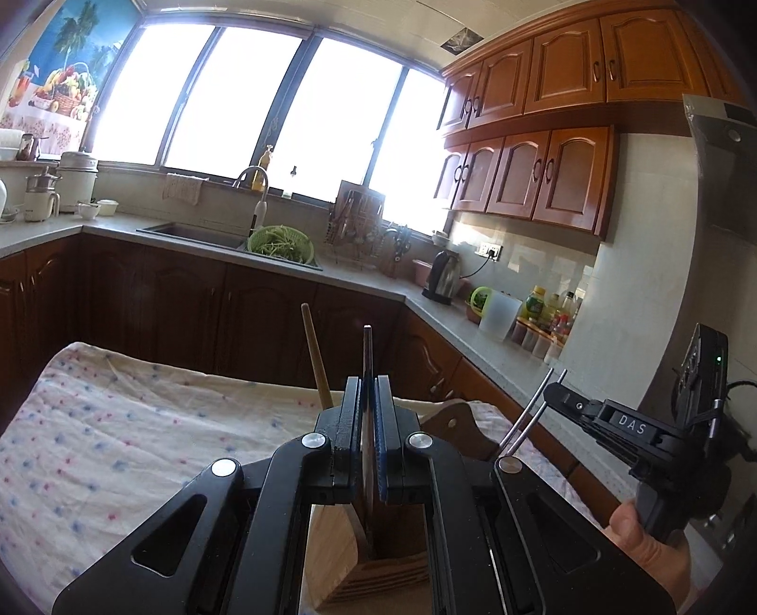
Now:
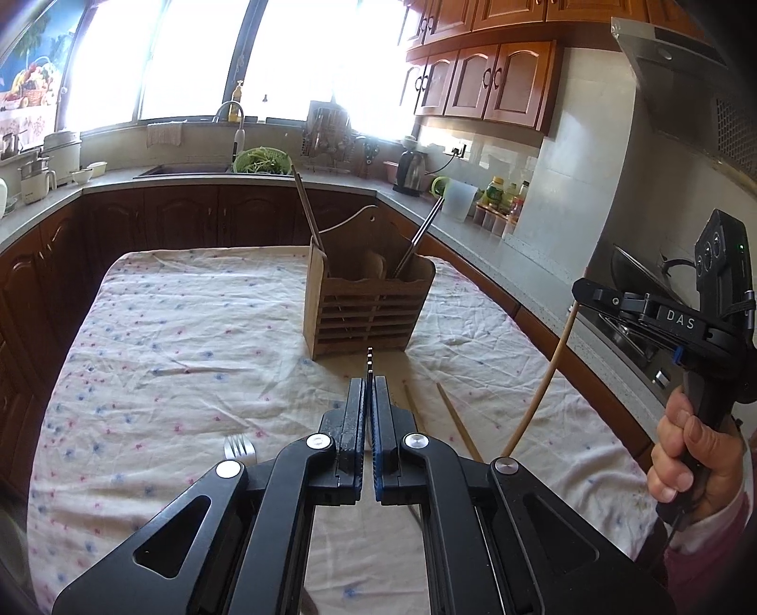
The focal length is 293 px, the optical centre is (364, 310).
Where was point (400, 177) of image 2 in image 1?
[433, 281]
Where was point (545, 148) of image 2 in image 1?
[602, 256]
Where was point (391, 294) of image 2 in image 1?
hidden
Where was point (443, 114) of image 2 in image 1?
[484, 210]
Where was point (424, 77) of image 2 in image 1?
[464, 166]
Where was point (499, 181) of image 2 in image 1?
[541, 291]
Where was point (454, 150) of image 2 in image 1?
[490, 252]
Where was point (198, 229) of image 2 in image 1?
[197, 309]
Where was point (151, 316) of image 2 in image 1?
[81, 469]
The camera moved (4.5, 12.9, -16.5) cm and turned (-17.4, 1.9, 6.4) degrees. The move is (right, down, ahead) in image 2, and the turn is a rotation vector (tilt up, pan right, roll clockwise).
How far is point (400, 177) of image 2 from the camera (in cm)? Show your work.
Same point in image 1: (433, 281)
Lens distortion: too large to triangulate
Depth ≈ 134.0 cm
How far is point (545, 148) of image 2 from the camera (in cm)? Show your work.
Same point in image 1: (602, 256)
Lens distortion: too large to triangulate
Depth ≈ 77.0 cm
